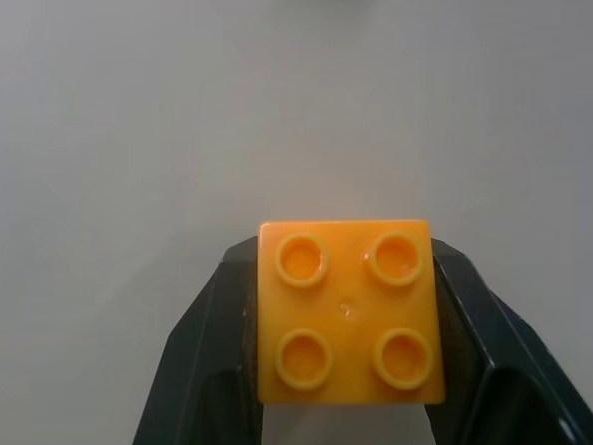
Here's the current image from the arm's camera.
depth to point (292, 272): 75 millimetres
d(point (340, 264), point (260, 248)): 16 millimetres
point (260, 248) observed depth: 76 millimetres
